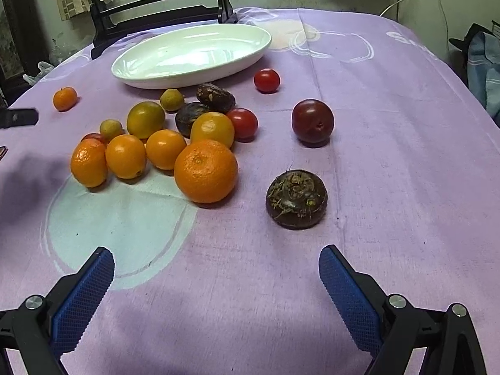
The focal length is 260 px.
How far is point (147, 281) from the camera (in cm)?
15.1
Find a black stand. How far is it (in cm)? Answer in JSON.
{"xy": [107, 31], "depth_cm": 56.9}
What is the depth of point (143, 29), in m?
0.55
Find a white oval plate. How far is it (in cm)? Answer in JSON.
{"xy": [201, 54], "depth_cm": 39.2}
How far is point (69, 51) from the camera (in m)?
1.30
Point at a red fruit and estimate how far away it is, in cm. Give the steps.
Position in the image: (265, 80)
Opposite edges: (253, 80), (280, 80)
Apparent span = 280 - 253 = 27 px
True span ≈ 3.1 cm
Distance from the camera = focal length · true span / apparent span = 260 · 3.1 / 27 = 29.9 cm
